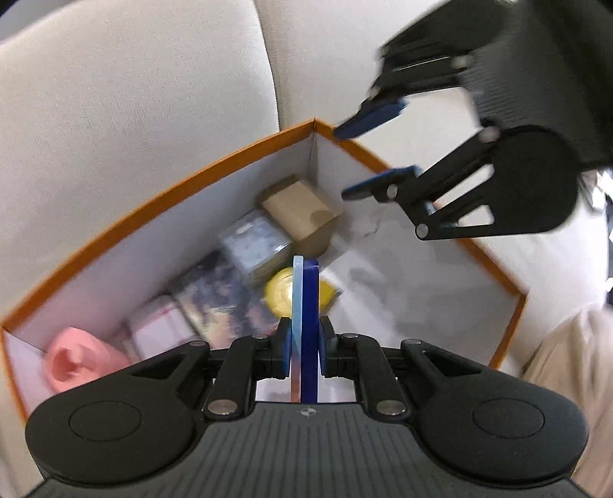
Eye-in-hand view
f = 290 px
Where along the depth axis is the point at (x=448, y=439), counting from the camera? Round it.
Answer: It's 5 cm away.
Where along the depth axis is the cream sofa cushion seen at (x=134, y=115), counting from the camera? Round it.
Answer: It's 25 cm away.
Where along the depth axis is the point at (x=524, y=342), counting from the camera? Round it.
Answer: It's 28 cm away.
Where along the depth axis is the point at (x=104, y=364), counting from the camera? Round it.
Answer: It's 18 cm away.
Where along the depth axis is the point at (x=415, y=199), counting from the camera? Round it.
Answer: It's 15 cm away.
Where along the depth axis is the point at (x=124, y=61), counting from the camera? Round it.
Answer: It's 21 cm away.
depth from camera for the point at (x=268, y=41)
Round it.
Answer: I'd estimate 30 cm.
